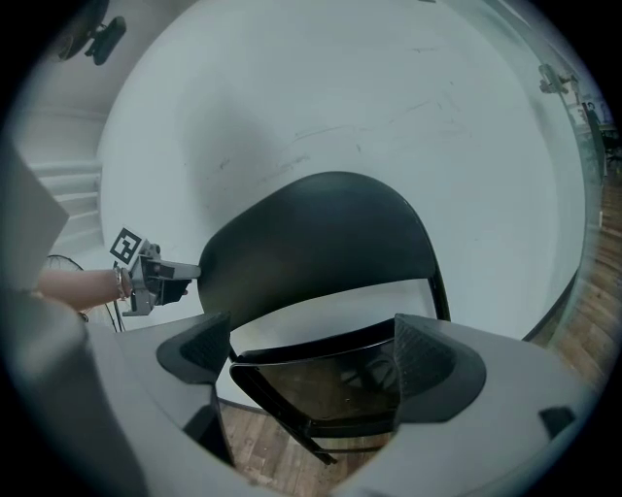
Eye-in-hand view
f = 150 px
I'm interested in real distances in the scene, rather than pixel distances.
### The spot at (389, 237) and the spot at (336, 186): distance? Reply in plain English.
distance from the spot at (389, 237) to the spot at (336, 186) is roughly 99 millimeters

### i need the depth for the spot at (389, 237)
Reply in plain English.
The camera is separated from the spot at (389, 237) by 184 millimeters.

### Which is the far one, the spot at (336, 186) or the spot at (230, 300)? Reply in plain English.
Between the spot at (336, 186) and the spot at (230, 300), the more distant from the lens is the spot at (230, 300).

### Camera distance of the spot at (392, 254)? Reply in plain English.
The depth of the spot at (392, 254) is 187 millimeters.

